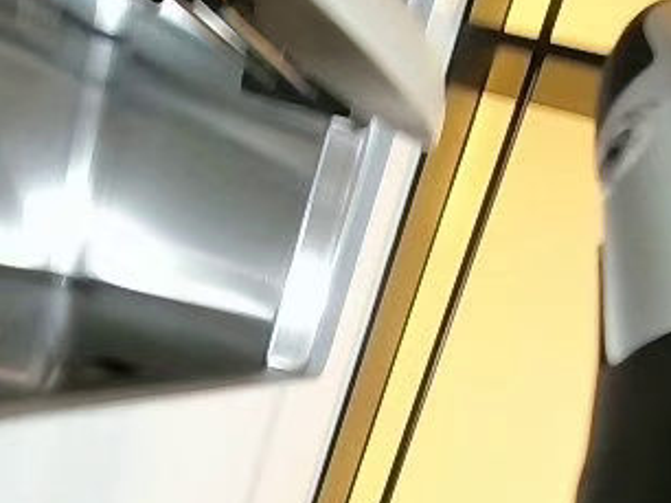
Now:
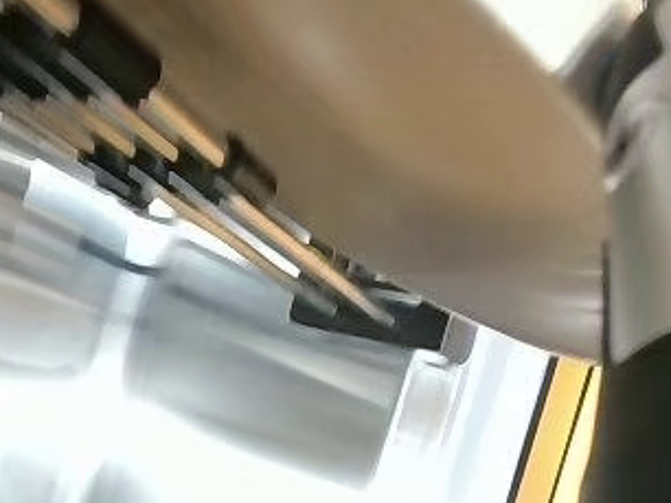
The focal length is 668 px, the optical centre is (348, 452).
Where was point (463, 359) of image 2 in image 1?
[365, 124]
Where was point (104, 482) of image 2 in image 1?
[89, 231]
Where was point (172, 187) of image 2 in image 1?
[182, 5]
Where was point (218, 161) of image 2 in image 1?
out of view
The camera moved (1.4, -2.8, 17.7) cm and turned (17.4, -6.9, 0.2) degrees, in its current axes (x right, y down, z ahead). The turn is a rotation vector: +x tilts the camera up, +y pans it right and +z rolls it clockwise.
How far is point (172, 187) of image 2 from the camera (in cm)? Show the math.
Match in image 1: (182, 5)
Lens distortion: small
Corrected for the turn = (182, 5) rotated by (-17.4, 6.9, -0.2) degrees = (281, 262)
Disparity in x = 281 − 172 = 109 px
Pixels from centre = 281 − 348 = -67 px
Depth = (focal length × move right − pixels from centre × move ahead) / disparity = (668 × 1.4 − (-67) × 17.7) / 109 = (935.2 − (-1185.9)) / 109 = 2121.1 / 109 = 19.5 cm
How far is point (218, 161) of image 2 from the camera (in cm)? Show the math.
Match in image 1: out of view, so can't triangulate
Depth by eye ≈ 16.9 cm
